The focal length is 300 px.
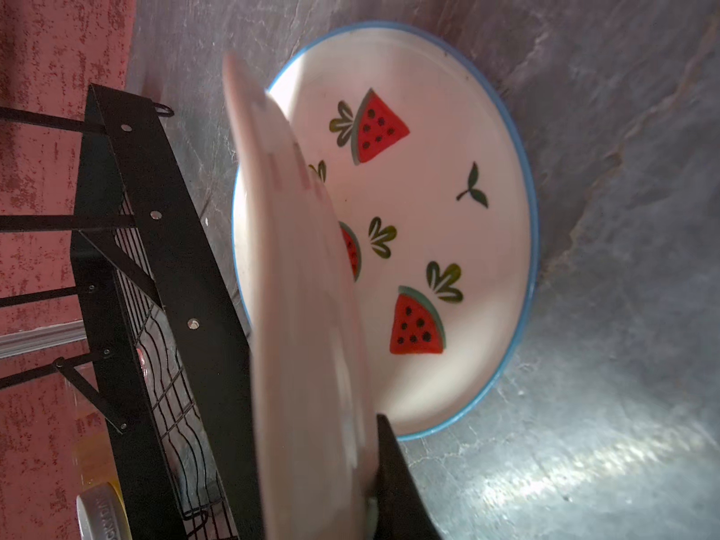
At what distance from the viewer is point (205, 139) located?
28.3 cm

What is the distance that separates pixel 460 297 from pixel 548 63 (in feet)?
0.31

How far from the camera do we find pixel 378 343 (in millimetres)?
173

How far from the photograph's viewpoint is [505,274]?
13.4 centimetres

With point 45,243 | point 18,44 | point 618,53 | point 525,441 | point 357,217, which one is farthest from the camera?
point 45,243

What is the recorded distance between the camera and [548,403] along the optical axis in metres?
0.13

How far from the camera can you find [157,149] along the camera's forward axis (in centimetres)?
27.6

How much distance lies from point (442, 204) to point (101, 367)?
471 mm

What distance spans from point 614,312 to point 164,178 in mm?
322

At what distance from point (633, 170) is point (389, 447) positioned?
0.12 m

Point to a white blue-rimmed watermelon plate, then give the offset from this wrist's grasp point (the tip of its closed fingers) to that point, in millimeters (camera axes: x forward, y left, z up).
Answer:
(434, 210), offset (52, -41, 75)

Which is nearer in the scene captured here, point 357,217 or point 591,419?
point 591,419

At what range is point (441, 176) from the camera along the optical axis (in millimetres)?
144

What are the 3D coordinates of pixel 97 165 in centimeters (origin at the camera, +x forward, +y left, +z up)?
(33.7, 30.6, 11.4)

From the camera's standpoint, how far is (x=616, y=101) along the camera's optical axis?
0.11 meters

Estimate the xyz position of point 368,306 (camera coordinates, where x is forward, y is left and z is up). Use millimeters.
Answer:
(175, -5, -19)

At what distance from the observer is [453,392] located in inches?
5.95

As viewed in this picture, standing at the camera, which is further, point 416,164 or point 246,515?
point 246,515
